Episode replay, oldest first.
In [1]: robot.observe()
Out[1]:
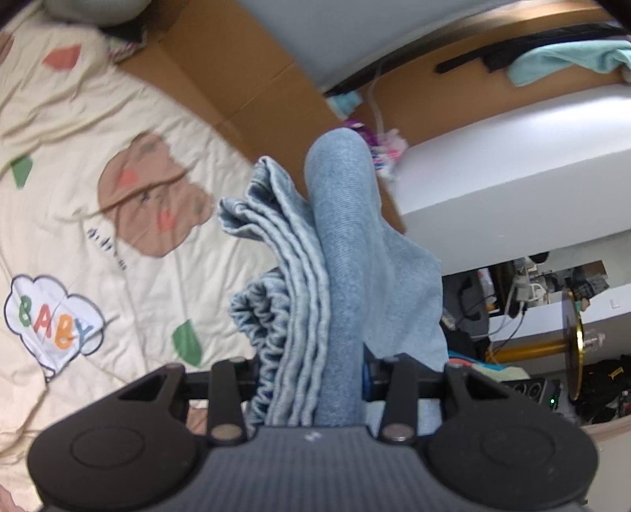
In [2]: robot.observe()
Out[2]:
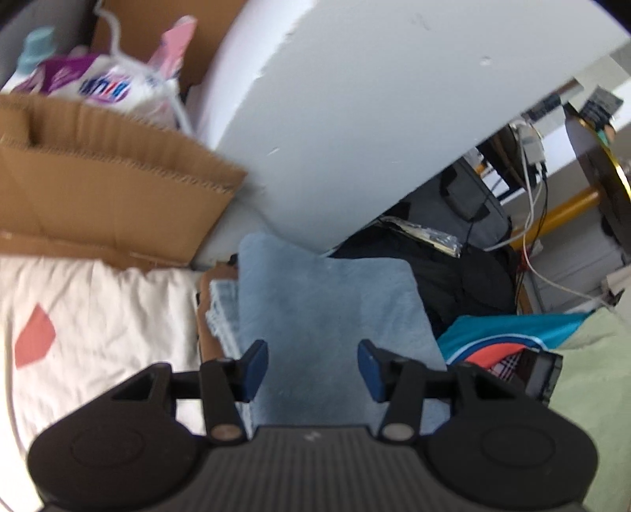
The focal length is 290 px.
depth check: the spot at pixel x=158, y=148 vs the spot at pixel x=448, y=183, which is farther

Between the spot at pixel x=158, y=148 and the spot at pixel x=448, y=183, the one lying at greater depth is the spot at pixel x=448, y=183.

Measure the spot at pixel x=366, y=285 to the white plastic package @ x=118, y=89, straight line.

Measured in 3D, the distance from the spot at pixel x=366, y=285 to the white plastic package @ x=118, y=89 is 0.338m.

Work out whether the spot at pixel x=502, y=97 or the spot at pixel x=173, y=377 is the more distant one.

Out of the spot at pixel x=502, y=97 and the spot at pixel x=173, y=377, the one further from the camera is the spot at pixel x=502, y=97.

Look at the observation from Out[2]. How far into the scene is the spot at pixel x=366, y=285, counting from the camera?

The camera sees the spot at pixel x=366, y=285 at a depth of 0.313m.

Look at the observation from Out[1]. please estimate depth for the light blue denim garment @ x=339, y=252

As far as I can tell, the light blue denim garment @ x=339, y=252 is 0.119m from the camera.

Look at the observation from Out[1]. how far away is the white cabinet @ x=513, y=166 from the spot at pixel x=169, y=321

Going straight from the spot at pixel x=169, y=321 to the white cabinet @ x=513, y=166 covers 0.736m.

